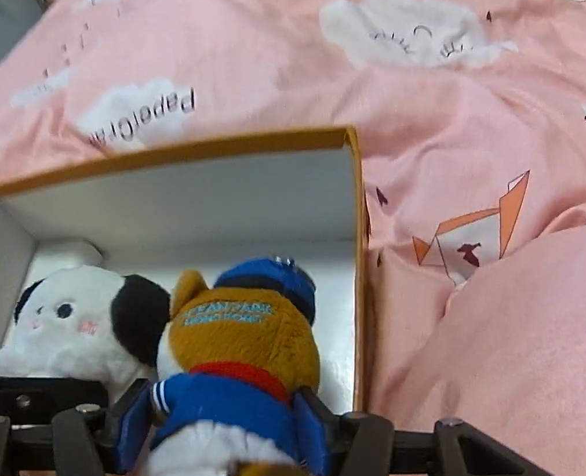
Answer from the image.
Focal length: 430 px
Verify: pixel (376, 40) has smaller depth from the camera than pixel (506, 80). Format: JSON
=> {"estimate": false}
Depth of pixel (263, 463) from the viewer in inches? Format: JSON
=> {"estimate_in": 4.0}
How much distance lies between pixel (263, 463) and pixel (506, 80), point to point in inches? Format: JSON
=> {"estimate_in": 16.5}
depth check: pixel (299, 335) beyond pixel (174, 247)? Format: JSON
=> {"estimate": false}
